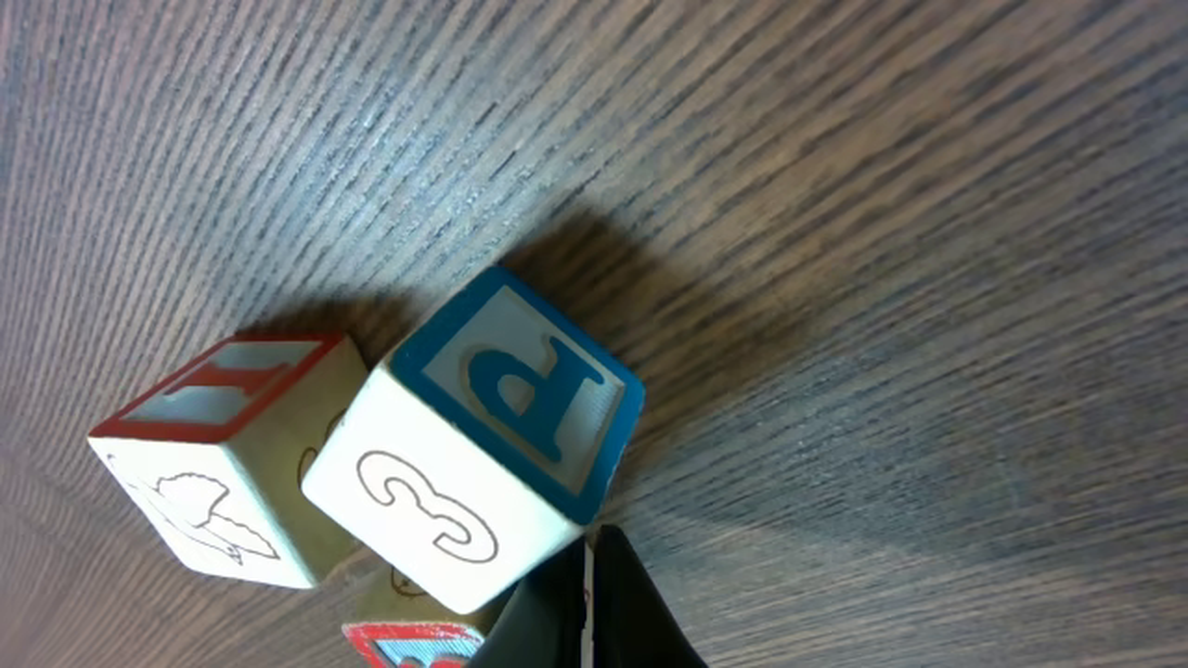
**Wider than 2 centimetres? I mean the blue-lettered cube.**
Yes

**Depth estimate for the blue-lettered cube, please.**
The distance between the lens and the blue-lettered cube is 7.2 centimetres.

